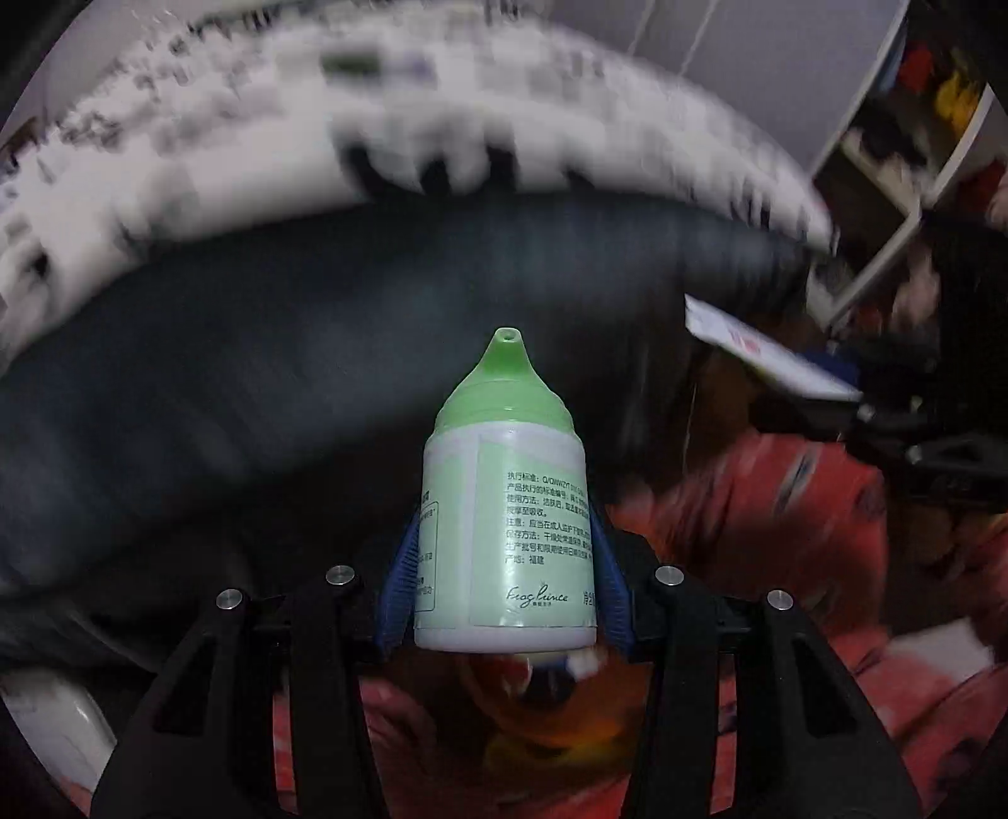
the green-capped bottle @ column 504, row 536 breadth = 4.5 centimeters
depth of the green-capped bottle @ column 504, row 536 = 8.8 centimeters
